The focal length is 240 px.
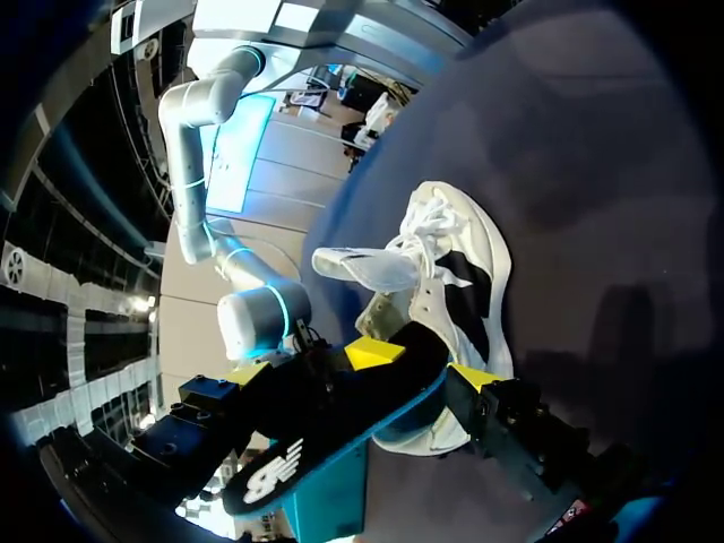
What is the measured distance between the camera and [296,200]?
226.2 centimetres

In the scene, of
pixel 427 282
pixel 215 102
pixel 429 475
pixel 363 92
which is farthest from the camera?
pixel 363 92

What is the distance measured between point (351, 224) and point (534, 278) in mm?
474

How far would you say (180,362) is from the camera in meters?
1.709

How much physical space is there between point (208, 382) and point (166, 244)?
238.8 centimetres

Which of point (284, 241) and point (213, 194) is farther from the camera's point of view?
point (284, 241)

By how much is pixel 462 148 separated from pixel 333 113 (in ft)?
9.702

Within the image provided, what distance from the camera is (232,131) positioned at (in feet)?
4.902

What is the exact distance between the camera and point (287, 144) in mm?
2383

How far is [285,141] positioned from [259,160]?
40.4 cm

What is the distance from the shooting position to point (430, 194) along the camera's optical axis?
236 mm

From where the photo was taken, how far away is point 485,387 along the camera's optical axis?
0.072 m

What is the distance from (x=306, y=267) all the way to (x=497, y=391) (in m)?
0.946

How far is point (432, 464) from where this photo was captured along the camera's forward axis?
0.224 meters

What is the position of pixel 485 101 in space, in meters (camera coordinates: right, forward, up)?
(0.174, 0.229, 0.243)

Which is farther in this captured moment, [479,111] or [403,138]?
[403,138]

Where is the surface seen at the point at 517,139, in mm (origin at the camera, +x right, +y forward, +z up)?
(176, 192, 154)

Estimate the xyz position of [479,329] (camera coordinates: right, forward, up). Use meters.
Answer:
(0.092, 0.165, -0.041)

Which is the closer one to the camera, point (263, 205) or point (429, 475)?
point (429, 475)

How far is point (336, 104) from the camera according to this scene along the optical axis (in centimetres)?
237.7

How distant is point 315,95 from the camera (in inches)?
92.20

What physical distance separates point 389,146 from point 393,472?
0.625 meters

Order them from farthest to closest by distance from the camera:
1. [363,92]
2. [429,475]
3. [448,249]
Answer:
1. [363,92]
2. [429,475]
3. [448,249]
